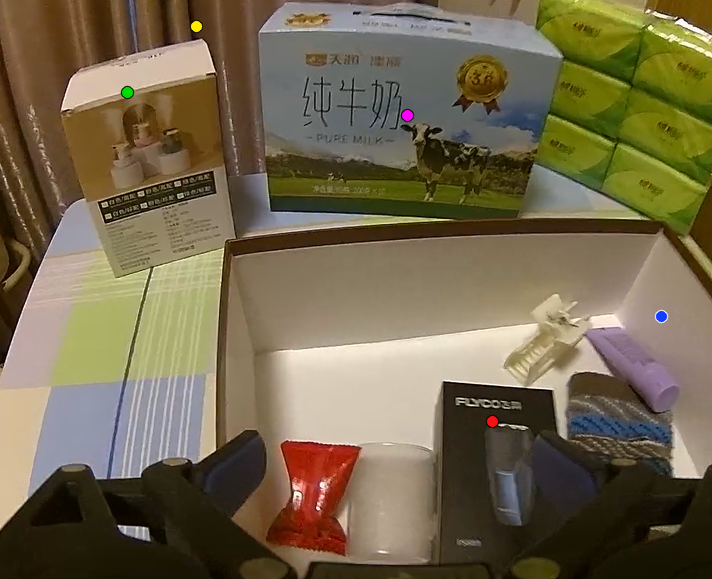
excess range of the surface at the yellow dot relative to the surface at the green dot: 768 millimeters
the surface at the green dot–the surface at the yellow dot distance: 994 millimeters
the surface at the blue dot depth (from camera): 341 millimeters
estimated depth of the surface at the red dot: 281 millimeters
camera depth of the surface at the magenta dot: 418 millimeters
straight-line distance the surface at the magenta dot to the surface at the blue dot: 295 millimeters
